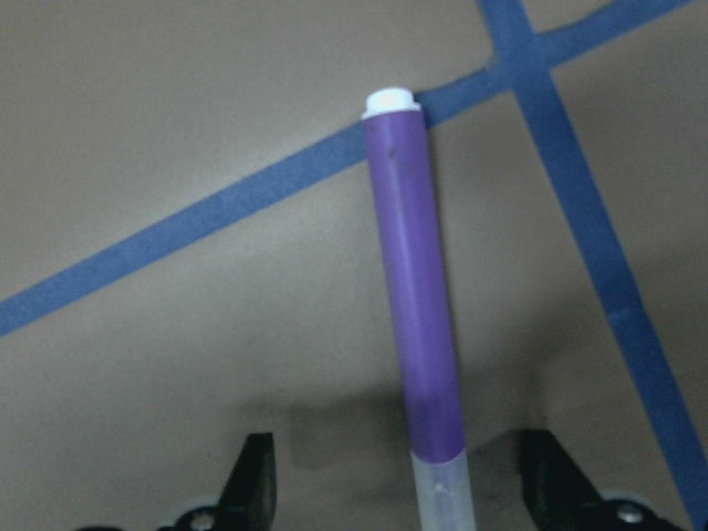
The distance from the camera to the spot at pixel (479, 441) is 16 cm.
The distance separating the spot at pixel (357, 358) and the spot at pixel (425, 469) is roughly 4 cm.
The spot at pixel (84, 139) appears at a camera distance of 16 cm.
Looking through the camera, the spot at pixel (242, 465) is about 13 cm away.
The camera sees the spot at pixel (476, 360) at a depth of 15 cm.
